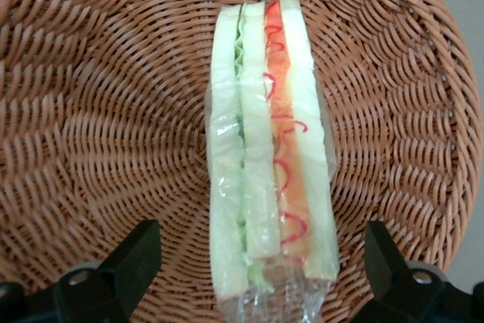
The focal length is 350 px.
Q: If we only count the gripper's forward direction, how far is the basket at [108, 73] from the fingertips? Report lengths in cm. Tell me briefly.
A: I'd say 7.2cm.
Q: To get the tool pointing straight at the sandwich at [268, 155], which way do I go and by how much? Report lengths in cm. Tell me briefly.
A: Jog 0.3cm right and 3.9cm up.
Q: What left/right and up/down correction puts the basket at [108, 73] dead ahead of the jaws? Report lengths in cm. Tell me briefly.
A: Move 10.4cm left and 6.7cm up.
